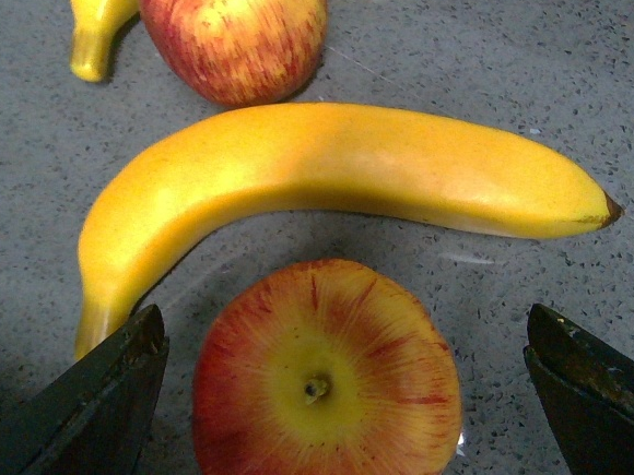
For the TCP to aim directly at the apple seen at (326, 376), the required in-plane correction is 0.3 cm to the left and 0.9 cm down.
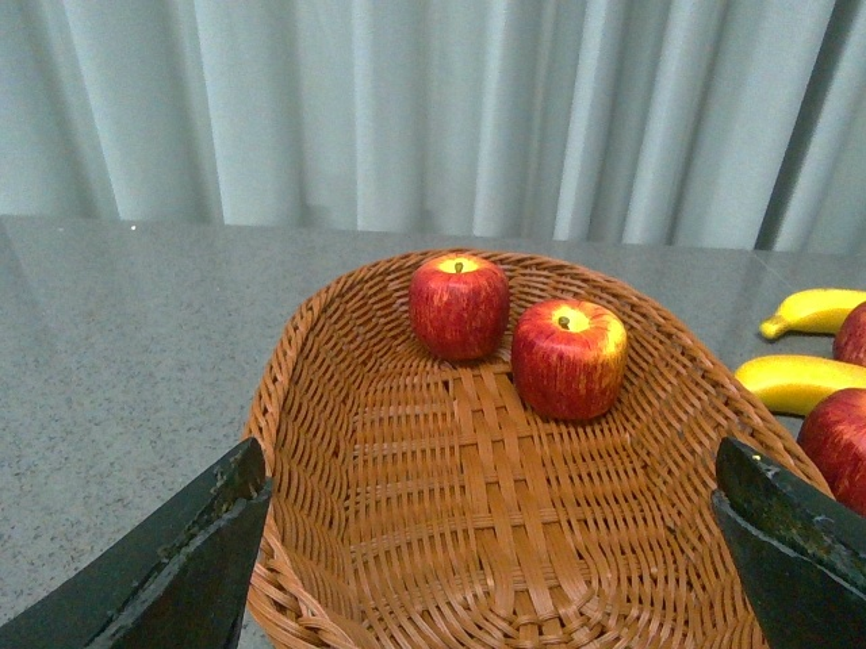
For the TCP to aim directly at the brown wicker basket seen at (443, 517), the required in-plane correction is 0.4 cm to the left and 14.1 cm down.
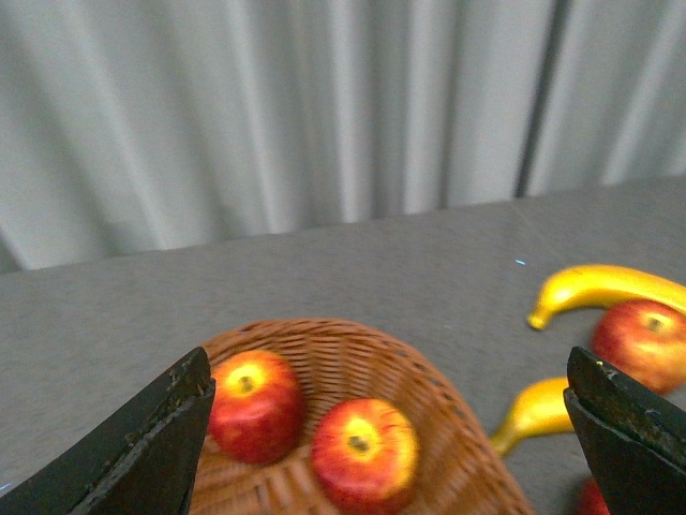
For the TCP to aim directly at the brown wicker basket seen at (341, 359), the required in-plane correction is 1.0 cm to the left and 16.3 cm down.
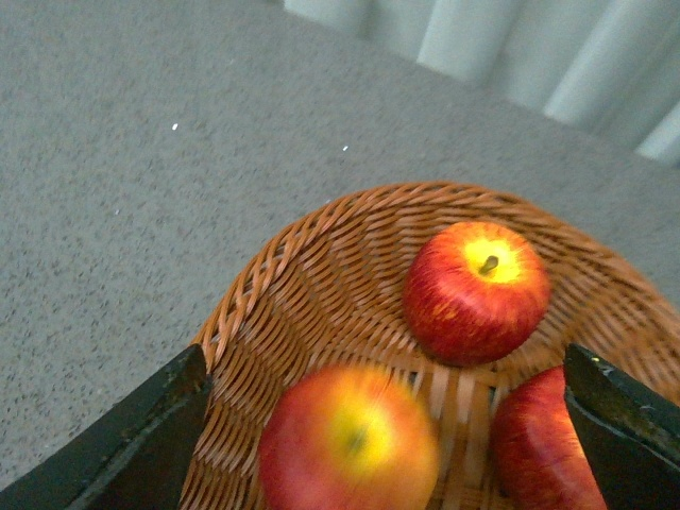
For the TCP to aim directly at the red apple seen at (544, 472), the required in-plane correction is 7.1 cm to the right and 8.3 cm down.
